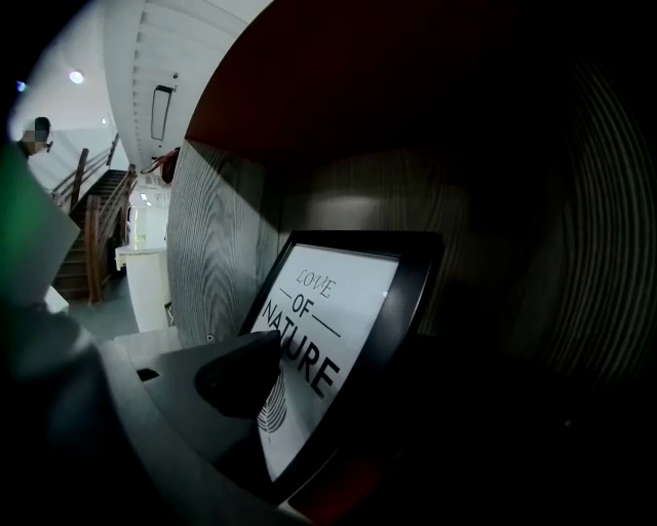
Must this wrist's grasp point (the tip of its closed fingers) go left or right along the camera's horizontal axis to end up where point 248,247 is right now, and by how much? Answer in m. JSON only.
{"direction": "left", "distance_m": 0.092}

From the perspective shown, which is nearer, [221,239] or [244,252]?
[221,239]

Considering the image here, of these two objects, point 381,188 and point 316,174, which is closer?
point 381,188

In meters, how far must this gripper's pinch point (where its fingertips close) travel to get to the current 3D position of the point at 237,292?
0.123

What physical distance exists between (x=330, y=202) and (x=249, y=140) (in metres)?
0.102

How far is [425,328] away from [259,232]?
20.5 centimetres

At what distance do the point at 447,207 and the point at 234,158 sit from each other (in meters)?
0.213

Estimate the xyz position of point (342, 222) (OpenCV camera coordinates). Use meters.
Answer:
(0.011, -0.038, 0.152)

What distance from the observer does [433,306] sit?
10.7cm

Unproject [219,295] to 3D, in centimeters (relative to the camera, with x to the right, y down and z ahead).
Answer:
(-12.5, 4.0, 15.0)

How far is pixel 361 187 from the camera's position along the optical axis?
0.139 m

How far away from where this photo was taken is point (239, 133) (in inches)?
4.00

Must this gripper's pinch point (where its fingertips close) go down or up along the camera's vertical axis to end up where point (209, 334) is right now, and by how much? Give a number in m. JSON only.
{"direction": "down", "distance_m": 0.033}

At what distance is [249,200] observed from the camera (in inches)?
6.53

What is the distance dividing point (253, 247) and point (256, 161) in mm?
105

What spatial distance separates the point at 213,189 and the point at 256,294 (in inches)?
5.31

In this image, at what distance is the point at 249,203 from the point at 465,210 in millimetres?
213

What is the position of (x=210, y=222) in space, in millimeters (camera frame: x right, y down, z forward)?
(-124, -39, 134)

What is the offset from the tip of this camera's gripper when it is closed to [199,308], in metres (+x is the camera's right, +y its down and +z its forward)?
(-0.133, -0.001, 0.026)

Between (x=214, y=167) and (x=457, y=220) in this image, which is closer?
(x=457, y=220)

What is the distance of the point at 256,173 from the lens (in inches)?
6.45

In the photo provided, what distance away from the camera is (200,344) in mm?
132

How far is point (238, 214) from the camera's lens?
158 millimetres

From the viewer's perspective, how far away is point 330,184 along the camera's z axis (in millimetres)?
159

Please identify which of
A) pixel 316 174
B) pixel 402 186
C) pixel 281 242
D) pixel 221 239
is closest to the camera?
pixel 402 186

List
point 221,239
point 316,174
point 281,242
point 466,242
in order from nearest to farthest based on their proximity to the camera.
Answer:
point 466,242 → point 221,239 → point 316,174 → point 281,242

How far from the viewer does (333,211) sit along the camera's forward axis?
158mm
